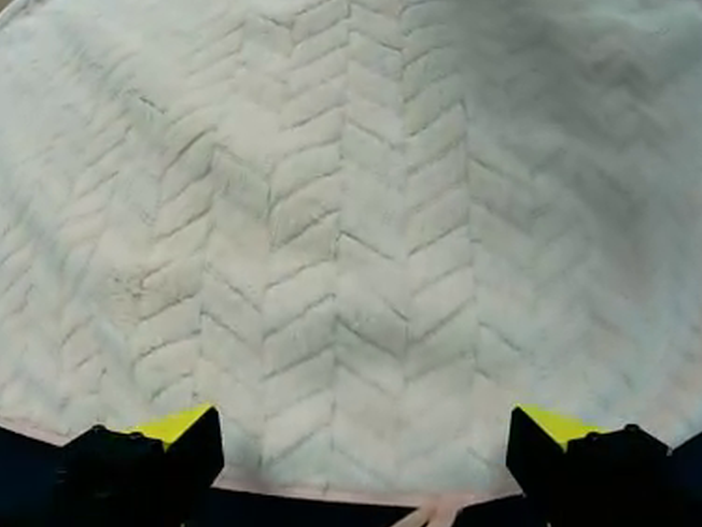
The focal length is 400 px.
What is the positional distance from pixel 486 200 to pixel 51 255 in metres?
0.195

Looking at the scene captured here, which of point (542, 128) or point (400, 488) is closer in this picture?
point (400, 488)

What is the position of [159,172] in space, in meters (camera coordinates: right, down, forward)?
(-0.082, -0.039, 0.153)

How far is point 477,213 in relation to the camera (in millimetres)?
149

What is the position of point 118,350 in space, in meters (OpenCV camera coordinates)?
(-0.095, 0.035, 0.139)

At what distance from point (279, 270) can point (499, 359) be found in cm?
8.9

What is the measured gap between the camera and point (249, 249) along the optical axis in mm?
146

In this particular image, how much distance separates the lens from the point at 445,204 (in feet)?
0.490

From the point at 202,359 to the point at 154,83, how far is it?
132 mm

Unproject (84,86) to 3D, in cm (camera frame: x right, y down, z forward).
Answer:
(-14.5, -9.5, 16.3)

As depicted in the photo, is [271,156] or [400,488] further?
[271,156]

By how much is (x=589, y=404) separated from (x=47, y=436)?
0.241 m

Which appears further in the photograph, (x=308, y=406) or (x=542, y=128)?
(x=542, y=128)

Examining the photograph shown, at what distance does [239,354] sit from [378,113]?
11.1 cm

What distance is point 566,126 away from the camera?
0.156 meters

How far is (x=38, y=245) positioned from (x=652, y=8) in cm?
41.1

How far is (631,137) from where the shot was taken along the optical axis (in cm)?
15.6

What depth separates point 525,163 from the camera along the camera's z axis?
0.153 m

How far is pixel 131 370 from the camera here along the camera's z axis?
137mm

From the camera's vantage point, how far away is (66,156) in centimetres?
15.6

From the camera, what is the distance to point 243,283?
0.144 metres
